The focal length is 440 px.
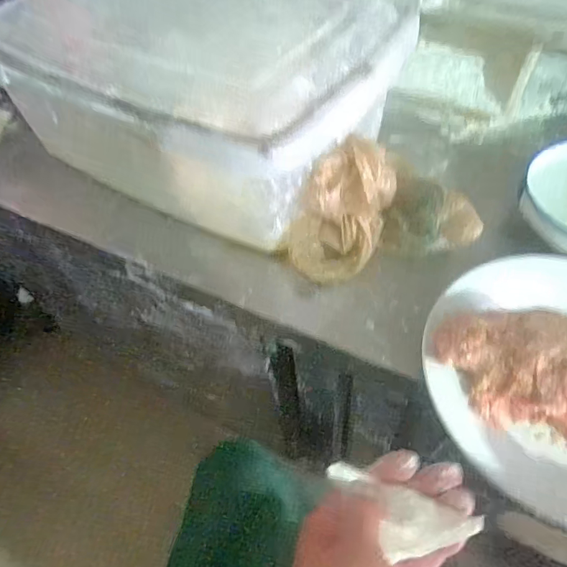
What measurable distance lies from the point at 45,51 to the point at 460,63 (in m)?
0.486

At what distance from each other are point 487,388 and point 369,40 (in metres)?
0.310

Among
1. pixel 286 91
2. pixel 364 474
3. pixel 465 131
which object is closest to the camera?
pixel 364 474

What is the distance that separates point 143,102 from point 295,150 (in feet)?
0.410

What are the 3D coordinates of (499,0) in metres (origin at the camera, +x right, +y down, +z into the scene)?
(0.243, -0.317, 0.496)

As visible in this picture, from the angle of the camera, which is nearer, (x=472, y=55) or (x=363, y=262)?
(x=363, y=262)

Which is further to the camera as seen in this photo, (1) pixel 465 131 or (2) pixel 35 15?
(1) pixel 465 131

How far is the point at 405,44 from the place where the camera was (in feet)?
1.409

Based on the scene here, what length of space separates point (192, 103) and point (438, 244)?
0.798 ft

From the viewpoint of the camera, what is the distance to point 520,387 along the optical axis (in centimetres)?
31.7

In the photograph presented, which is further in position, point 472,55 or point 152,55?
point 472,55

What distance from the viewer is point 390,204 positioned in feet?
1.412

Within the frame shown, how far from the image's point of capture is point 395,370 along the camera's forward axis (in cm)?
37.4

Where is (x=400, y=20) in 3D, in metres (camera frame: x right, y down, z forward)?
(0.112, -0.251, 0.426)

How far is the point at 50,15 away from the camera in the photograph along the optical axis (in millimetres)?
449

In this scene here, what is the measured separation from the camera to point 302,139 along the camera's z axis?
353 mm

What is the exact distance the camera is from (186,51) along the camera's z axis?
38.4 cm

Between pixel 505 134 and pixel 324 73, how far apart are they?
0.978ft

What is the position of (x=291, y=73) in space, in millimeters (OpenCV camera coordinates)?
(7, -170, 364)

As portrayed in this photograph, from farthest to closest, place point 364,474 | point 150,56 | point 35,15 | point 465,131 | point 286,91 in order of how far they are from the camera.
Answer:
point 465,131
point 35,15
point 150,56
point 286,91
point 364,474

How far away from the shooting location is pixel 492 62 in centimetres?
60.2

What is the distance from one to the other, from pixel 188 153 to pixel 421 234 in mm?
219

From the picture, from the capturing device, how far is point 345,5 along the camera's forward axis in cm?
42.4
